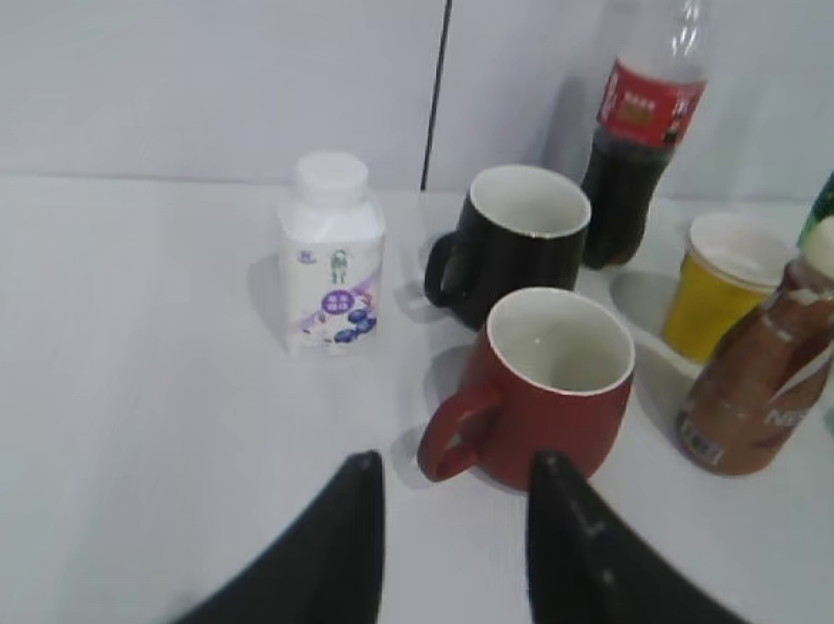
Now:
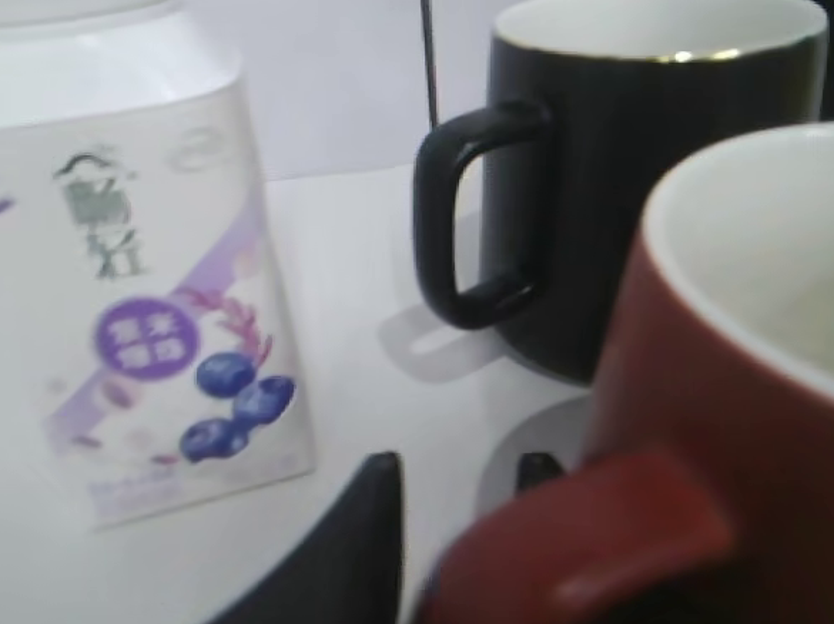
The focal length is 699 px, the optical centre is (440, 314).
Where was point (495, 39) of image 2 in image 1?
[467, 198]
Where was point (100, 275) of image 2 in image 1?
[331, 282]
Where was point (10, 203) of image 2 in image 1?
[315, 261]
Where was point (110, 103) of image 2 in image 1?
[351, 237]
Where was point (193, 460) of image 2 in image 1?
[336, 342]
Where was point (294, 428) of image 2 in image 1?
[371, 335]
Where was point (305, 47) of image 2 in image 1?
[366, 124]
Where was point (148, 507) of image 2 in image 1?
[316, 356]
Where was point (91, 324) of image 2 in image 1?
[323, 295]
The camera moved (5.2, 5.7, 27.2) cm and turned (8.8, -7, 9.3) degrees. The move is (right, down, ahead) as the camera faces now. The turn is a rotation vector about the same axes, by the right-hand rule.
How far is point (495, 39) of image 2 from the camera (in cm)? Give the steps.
Match in image 1: (467, 198)
Lens distortion: small
Corrected for the turn = (467, 198) rotated by (-8.8, 7, -9.3) degrees = (542, 296)
Disparity in y = 296 - 39 = 257 px
Pixels from centre = 296 - 314 = -18 px
Depth = (focal length * move down - pixels from centre * move ahead) / disparity = (699 * 5.7 - (-18) * 27.2) / 257 = (3984.3 - (-489.6)) / 257 = 4473.9 / 257 = 17.4 cm
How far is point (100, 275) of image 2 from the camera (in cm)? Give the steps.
Match in image 1: (331, 282)
Lens distortion: small
Corrected for the turn = (331, 282) rotated by (-8.8, 7, -9.3) degrees = (422, 400)
Disparity in x = 422 - 100 = 322 px
Pixels from centre = 422 - 440 = -18 px
Depth = (focal length * move right - pixels from centre * move ahead) / disparity = (699 * 5.2 - (-18) * 27.2) / 322 = (3634.8 - (-489.6)) / 322 = 4124.4 / 322 = 12.8 cm
